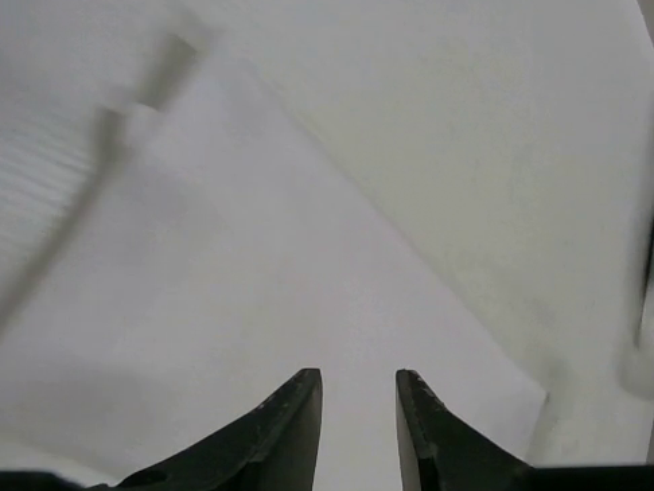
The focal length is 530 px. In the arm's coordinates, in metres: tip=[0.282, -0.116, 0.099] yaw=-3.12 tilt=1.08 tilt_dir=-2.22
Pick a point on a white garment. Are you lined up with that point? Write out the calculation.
White garment: at (228, 265)
Going straight down, the gripper lands at: (190, 349)
Error right in the image ≈ 0.018 m
Error up in the image ≈ 0.033 m
Image right, in the arm's axes = (cos(yaw), sin(yaw)) = (cos(-3.12), sin(-3.12)) = (-1.000, -0.022)
Image up, in the arm's axes = (-sin(yaw), cos(yaw)) = (0.022, -1.000)
Move = error right * image right + error up * image up = 0.018 * (-1.000, -0.022) + 0.033 * (0.022, -1.000) = (-0.017, -0.033) m
Target = tip + move = (0.282, -0.116) + (-0.017, -0.033) = (0.265, -0.149) m
Distance to move = sqrt((-0.017)^2 + (-0.033)^2) = 0.037 m
Lined up (within 0.02 m)? 0.037 >= 0.02, so no
